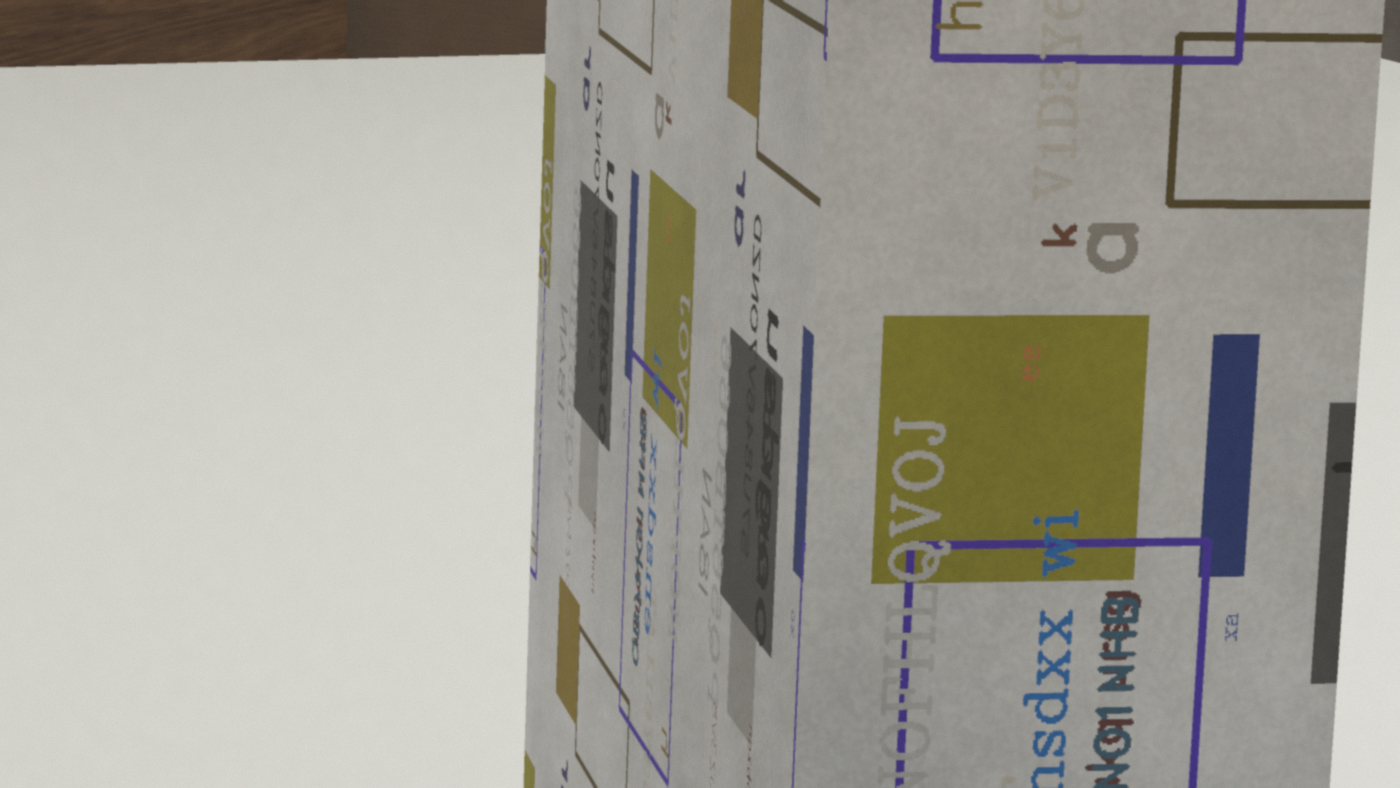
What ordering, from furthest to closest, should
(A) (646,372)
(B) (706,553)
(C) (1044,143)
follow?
1. (A) (646,372)
2. (B) (706,553)
3. (C) (1044,143)

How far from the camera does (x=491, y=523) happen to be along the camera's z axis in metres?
0.960

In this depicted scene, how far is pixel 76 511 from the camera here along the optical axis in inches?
37.67

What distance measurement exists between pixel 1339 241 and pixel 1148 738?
5.7 cm

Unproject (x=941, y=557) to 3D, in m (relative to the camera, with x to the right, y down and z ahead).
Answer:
(0.026, 0.017, 0.472)

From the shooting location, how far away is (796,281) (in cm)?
47.3

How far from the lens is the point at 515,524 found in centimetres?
96.0

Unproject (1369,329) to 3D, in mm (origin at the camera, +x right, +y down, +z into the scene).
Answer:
(181, -17, 1209)

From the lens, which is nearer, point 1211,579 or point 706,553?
point 1211,579

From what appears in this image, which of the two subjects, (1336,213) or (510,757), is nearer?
(1336,213)

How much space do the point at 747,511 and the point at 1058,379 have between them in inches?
1.75

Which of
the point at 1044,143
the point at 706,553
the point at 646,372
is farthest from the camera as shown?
the point at 646,372

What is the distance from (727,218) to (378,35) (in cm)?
394.0

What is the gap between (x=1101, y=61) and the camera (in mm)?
464

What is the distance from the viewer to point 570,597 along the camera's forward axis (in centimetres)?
61.0

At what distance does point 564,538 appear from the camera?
61.4 cm

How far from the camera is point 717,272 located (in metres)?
0.513

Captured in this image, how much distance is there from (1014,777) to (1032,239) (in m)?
0.059

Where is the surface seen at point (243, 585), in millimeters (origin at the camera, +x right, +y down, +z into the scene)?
(-92, 39, 902)

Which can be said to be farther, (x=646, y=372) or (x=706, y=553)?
(x=646, y=372)

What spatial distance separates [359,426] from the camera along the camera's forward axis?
104.7cm

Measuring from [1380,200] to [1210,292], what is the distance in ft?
3.153

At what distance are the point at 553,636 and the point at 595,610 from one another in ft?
0.110
